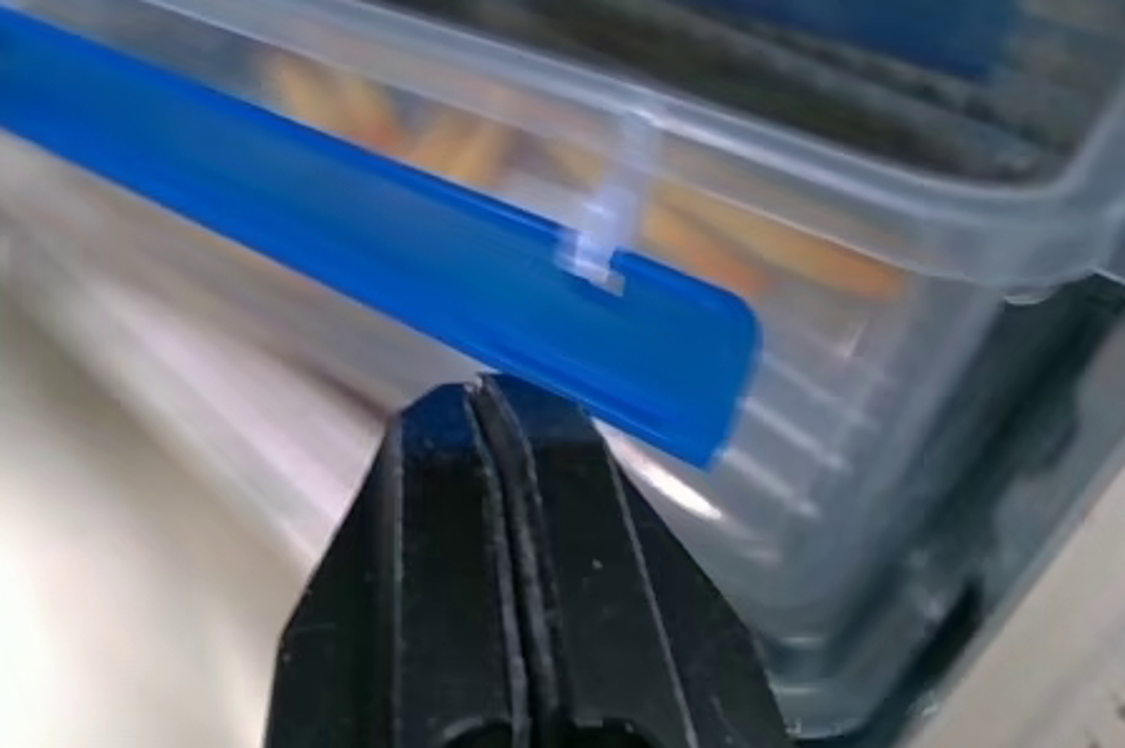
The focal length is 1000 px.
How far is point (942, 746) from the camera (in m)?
0.106
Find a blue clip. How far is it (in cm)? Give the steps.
Location: (357, 234)
Endpoints: (320, 282), (376, 155)
Size in pixels = sqrt((376 - 320)^2 + (282 - 155)^2) = 139 px
True size ≈ 1.7 cm
Distance = focal length * true size / size in pixels = 1000 * 1.7 / 139 = 12.2 cm
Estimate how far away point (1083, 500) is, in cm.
9.3
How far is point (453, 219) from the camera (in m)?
0.112
